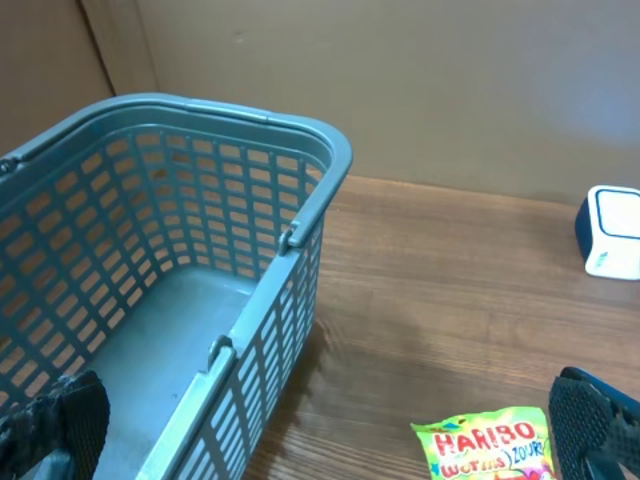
the depth at point 194,415? The scene depth at point 194,415 is 8.4 inches.
the depth at point 436,378? The scene depth at point 436,378 is 20.9 inches.
the depth at point 70,28? The scene depth at point 70,28 is 25.1 inches.
the depth at point 176,211? The scene depth at point 176,211 is 23.0 inches.
the depth at point 547,234? The scene depth at point 547,234 is 28.0 inches.
the depth at point 526,78? The scene depth at point 526,78 is 25.4 inches.
